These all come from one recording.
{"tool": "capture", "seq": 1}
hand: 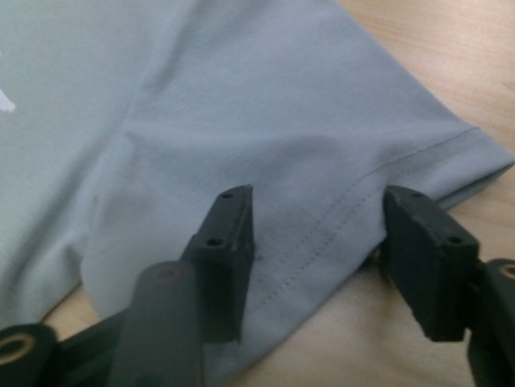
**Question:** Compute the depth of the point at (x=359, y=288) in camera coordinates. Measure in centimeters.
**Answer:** The point at (x=359, y=288) sits about 9.8 cm away.

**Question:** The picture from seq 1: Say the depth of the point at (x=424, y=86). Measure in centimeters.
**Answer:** I'd estimate 13.4 cm.

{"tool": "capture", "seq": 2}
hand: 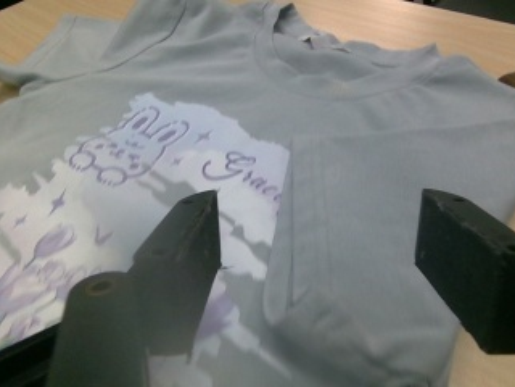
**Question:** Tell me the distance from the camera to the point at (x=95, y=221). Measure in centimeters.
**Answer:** Its depth is about 20.7 cm.

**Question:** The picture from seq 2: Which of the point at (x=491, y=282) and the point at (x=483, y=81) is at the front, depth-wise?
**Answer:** Pretty sure it's the point at (x=491, y=282).

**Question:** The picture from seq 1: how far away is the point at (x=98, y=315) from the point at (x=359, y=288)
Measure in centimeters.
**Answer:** About 6.8 cm.

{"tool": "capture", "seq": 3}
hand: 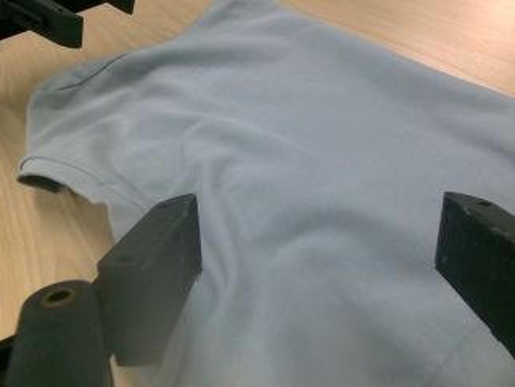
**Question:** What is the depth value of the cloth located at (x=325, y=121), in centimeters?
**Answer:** About 23.8 cm from the camera.

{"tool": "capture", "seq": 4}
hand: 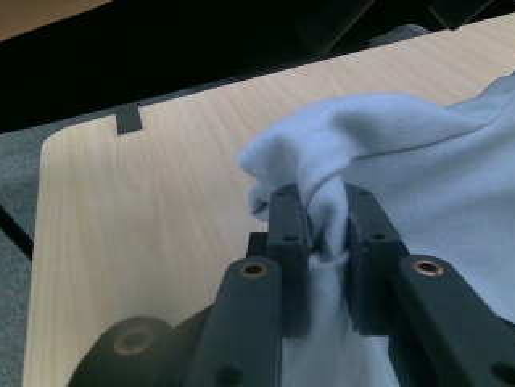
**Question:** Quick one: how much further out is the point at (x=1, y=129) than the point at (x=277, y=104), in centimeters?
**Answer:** I'd say 99.2 cm.

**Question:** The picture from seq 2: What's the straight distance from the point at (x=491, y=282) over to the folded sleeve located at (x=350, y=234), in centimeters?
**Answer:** Around 10.9 cm, point to point.

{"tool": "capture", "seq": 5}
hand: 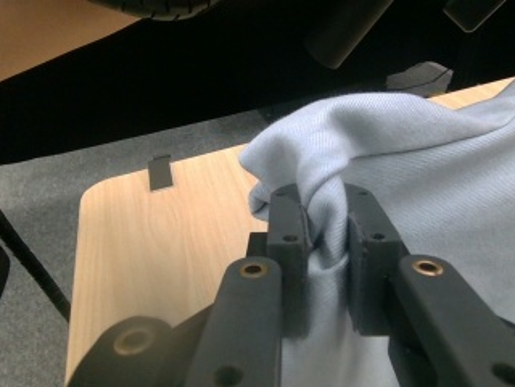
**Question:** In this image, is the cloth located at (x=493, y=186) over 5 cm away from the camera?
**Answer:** Yes.

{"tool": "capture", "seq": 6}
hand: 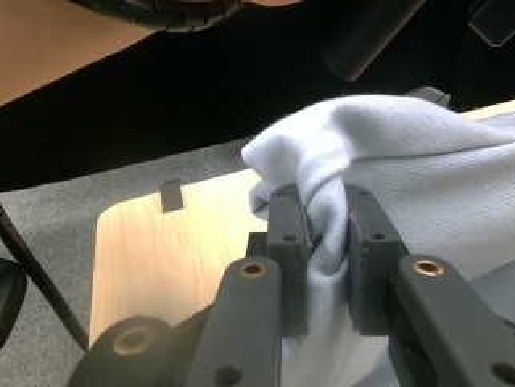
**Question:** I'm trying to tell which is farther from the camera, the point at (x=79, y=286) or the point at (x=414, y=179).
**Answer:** Probably the point at (x=79, y=286).

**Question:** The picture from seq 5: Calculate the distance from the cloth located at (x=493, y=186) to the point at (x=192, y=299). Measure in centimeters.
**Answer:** I'd say 19.5 cm.

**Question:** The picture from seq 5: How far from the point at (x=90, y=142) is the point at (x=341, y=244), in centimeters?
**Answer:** Roughly 147.0 cm.

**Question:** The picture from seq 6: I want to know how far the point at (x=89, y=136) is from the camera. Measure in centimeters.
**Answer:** Roughly 134.5 cm.

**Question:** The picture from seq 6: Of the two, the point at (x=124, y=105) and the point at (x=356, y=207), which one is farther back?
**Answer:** It's the point at (x=124, y=105).

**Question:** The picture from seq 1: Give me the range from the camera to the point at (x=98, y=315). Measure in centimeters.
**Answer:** It's roughly 8.7 cm from the lens.

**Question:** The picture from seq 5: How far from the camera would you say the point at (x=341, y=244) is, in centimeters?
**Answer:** It's 8.3 cm away.

